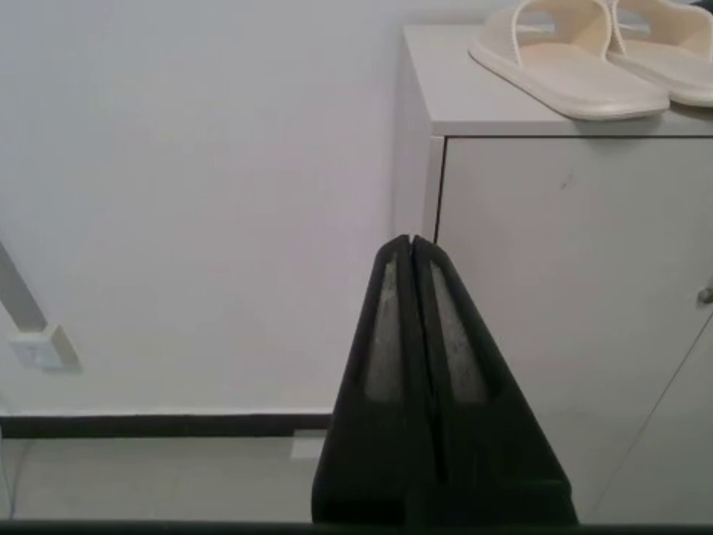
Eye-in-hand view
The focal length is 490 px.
Find the distance between the cabinet @ column 611, row 297 and the camera.
[1] 50.6 cm [2] 81.4 cm [3] 31.4 cm
-> [3]
the depth at the point at column 195, row 26?
[1] 20.1 cm [2] 9.5 cm [3] 4.5 cm [4] 42.7 cm
-> [4]
Distance of the point at column 14, row 202 from the lens?
[1] 52.3 cm [2] 79.2 cm
-> [1]
need distance the cabinet @ column 611, row 297 to the point at column 504, row 144
[1] 14.3 cm [2] 48.1 cm [3] 21.4 cm [4] 32.1 cm
-> [1]
Which one's nearer, the point at column 225, row 31 or the point at column 654, row 347?
[1] the point at column 225, row 31 [2] the point at column 654, row 347
-> [2]
How far from the point at column 239, row 155 is the point at column 320, row 137?
[1] 8.4 cm [2] 20.2 cm [3] 13.0 cm
-> [1]
Quick check: how far is the point at column 225, row 31 from the point at column 654, row 347?
[1] 85.3 cm [2] 43.5 cm
-> [2]
From the camera's point of view, is the point at column 239, row 155 or the point at column 504, row 144 farther away?
[1] the point at column 239, row 155 [2] the point at column 504, row 144
-> [1]
